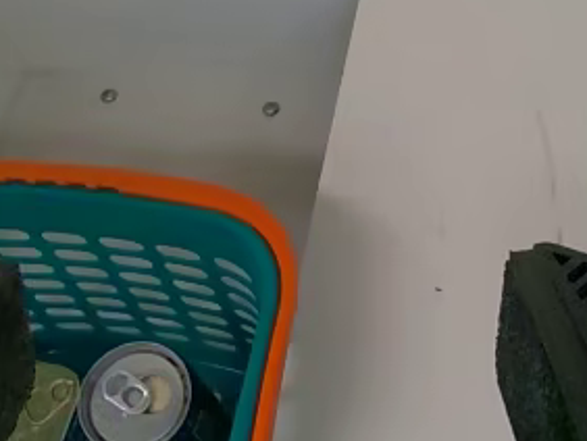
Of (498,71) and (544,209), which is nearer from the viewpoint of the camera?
(544,209)

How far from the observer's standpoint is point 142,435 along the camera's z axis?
0.377m

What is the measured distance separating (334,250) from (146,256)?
0.106 m

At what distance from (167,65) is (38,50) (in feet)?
0.358

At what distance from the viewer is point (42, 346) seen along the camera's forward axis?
1.819ft

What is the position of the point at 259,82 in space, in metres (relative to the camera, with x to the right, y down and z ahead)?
(-0.027, -0.111, 0.648)

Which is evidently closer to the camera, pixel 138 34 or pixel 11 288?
pixel 11 288

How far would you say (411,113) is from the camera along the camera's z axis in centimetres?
45.1

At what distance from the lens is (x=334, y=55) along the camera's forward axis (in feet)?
1.964

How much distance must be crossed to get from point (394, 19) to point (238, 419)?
0.879 feet

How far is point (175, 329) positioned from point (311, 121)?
206 mm

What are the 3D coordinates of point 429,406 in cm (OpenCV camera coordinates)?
(6.3, 8.6, 37.6)

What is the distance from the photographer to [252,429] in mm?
316

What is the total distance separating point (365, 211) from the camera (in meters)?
0.428

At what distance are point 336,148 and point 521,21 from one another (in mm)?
136

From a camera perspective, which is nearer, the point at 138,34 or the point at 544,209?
the point at 544,209

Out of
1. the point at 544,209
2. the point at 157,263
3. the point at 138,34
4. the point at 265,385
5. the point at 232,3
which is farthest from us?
the point at 138,34

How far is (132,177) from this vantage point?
409 mm

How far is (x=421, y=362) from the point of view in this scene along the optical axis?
1.269ft

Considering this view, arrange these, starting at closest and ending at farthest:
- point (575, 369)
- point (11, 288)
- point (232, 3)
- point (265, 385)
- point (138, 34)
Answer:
1. point (575, 369)
2. point (11, 288)
3. point (265, 385)
4. point (232, 3)
5. point (138, 34)

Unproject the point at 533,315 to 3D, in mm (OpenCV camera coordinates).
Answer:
(30, 12, 100)

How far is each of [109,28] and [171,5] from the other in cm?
6.7

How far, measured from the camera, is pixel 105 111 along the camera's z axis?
0.672 m
